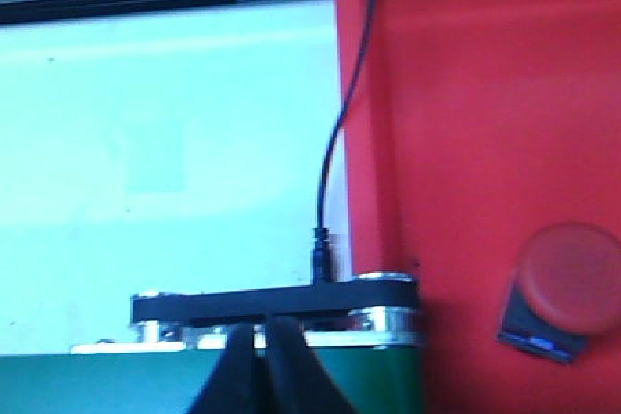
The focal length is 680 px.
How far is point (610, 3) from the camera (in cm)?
34.1
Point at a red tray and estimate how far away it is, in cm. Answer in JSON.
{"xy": [531, 96], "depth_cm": 33.2}
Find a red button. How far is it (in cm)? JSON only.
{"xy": [577, 274], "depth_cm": 22.6}
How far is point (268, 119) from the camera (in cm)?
35.2
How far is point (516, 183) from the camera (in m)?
0.319
